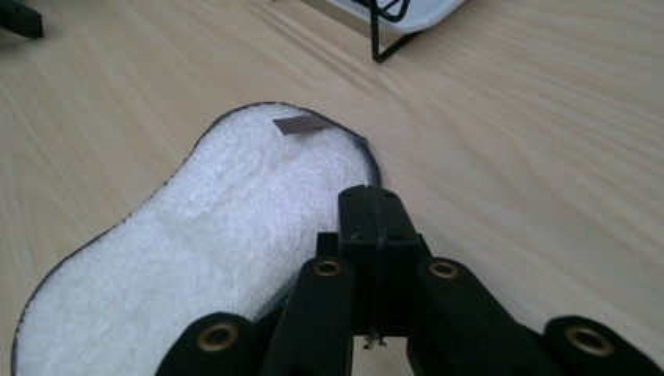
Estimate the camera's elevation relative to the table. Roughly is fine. approx. 145 millimeters
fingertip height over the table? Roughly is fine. approx. 42 millimeters
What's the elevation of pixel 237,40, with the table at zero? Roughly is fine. approx. 0 millimeters
